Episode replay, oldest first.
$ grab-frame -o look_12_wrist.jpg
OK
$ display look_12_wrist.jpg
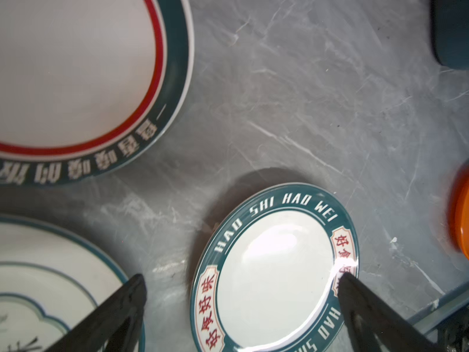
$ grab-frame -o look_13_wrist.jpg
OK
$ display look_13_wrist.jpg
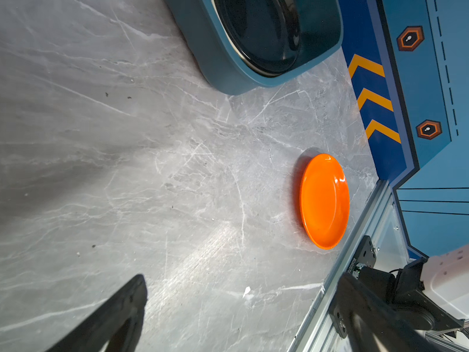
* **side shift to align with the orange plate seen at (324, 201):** Right: 15.2 cm
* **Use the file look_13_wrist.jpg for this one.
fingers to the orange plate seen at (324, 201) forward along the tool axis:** 23.5 cm
